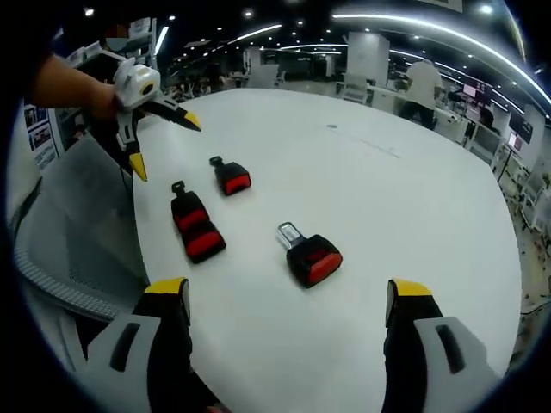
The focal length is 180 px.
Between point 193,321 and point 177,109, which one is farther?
point 177,109

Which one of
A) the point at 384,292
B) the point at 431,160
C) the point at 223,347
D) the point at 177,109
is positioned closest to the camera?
the point at 223,347

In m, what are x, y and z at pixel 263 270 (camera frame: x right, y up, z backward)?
(-0.021, -0.076, -0.210)

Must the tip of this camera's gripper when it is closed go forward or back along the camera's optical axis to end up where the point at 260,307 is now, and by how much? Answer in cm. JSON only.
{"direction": "forward", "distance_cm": 4.9}

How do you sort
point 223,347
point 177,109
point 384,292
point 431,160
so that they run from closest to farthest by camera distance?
point 223,347, point 384,292, point 177,109, point 431,160

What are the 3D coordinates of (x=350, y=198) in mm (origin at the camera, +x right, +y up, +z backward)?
(125, 16, -309)

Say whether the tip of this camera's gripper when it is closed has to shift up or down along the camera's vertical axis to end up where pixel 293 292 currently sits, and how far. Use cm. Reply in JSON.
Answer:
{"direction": "down", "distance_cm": 3.3}

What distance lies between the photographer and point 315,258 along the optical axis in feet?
0.63

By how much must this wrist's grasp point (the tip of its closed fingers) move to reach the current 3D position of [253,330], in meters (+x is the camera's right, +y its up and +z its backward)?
(-0.031, -0.064, -0.028)

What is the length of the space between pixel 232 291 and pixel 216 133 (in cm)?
50.8

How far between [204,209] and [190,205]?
22 millimetres

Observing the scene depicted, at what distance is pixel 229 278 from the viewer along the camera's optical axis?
0.659ft

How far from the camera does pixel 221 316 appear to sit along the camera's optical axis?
16.4cm

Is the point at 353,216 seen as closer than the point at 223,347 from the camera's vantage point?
No

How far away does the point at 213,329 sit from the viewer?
151 millimetres

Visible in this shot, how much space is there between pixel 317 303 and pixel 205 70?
191.65 inches

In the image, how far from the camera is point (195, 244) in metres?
0.20

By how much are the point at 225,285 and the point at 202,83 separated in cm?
469.9

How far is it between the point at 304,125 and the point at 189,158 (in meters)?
0.38

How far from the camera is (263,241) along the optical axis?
0.24m

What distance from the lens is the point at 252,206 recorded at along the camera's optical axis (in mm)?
298

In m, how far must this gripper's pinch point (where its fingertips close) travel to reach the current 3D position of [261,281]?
0.08

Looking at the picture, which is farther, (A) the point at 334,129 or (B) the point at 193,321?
(A) the point at 334,129

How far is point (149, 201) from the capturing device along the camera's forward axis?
309mm

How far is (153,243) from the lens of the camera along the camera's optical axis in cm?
23.4

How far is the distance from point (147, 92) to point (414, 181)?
1.937 ft

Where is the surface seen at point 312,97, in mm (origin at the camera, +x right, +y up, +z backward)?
(190, 643, -925)
